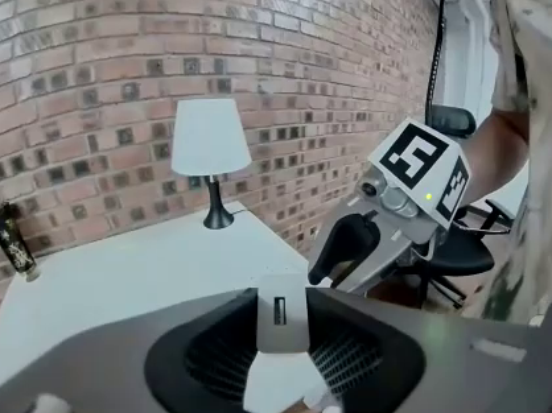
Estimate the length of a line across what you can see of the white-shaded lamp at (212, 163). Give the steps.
True size ≈ 18.3 cm
Opposite edges: (172, 163), (248, 163)
Apparent size = 248 - 172 = 76 px
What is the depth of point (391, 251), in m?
0.163
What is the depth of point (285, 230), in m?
0.944
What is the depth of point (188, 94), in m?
0.511
